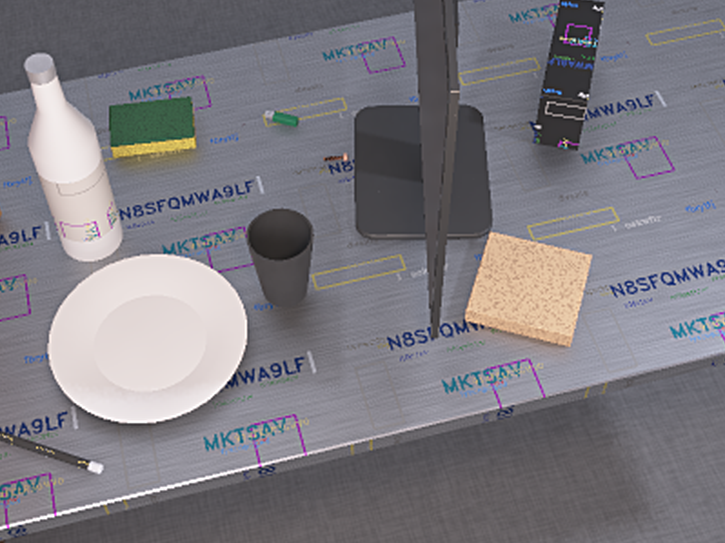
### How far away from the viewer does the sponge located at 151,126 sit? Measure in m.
1.54

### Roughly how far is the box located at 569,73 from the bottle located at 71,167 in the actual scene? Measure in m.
0.63

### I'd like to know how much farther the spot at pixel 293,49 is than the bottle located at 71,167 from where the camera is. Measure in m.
0.35

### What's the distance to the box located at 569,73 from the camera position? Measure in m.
1.50

